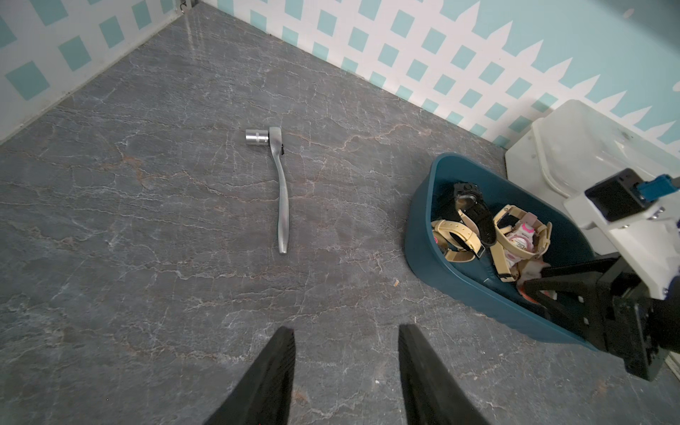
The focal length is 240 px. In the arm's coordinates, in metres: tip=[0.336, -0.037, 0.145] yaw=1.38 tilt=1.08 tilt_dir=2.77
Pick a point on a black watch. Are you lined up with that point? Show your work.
Black watch: pixel (469, 195)
Where the gripper would land if lowered vertically: (292, 357)
Gap right in the picture ≈ 0.204 m
Gap up in the picture ≈ 0.171 m
Picture right, in the arm's axes = (cos(yaw), sin(yaw)) = (cos(1.38), sin(1.38)) = (0.190, 0.982)
Picture up, in the arm's axes = (-sin(yaw), cos(yaw)) = (-0.982, 0.190)
Move = gap right × picture right + gap up × picture up = 0.204 × (0.190, 0.982) + 0.171 × (-0.982, 0.190) = (-0.129, 0.233) m
Target = tip + move = (0.336, -0.037) + (-0.129, 0.233) = (0.207, 0.196) m
Distance to move = √((-0.129)² + 0.233²) = 0.266 m
Lined up (within 0.02 m)? 0.266 ≥ 0.02, so no
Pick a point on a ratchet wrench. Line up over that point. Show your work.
Ratchet wrench: pixel (281, 191)
Where the gripper would land if lowered vertically: (292, 357)
Gap right in the picture ≈ -0.032 m
Gap up in the picture ≈ 0.143 m
Picture right, in the arm's axes = (cos(yaw), sin(yaw)) = (cos(1.38), sin(1.38)) = (0.190, 0.982)
Picture up, in the arm's axes = (-sin(yaw), cos(yaw)) = (-0.982, 0.190)
Move = gap right × picture right + gap up × picture up = -0.032 × (0.190, 0.982) + 0.143 × (-0.982, 0.190) = (-0.147, -0.004) m
Target = tip + move = (0.336, -0.037) + (-0.147, -0.004) = (0.189, -0.041) m
Distance to move = √((-0.147)² + (-0.004)²) = 0.147 m
Lined up to begin with (within 0.02 m)? 0.147 ≥ 0.02, so no
